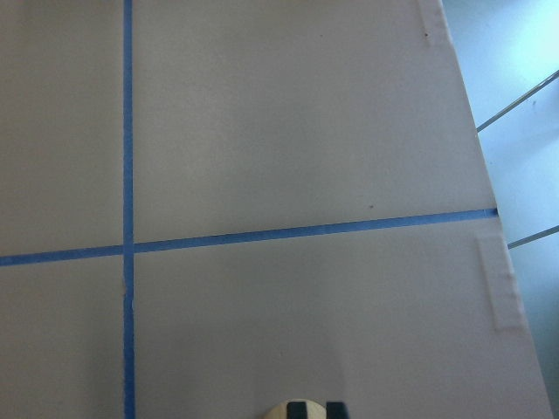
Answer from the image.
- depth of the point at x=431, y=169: 460 millimetres.
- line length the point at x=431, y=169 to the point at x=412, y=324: 173 millimetres.
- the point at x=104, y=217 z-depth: 421 millimetres.
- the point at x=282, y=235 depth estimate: 427 millimetres.
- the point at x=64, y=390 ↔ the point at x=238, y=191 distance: 252 millimetres.
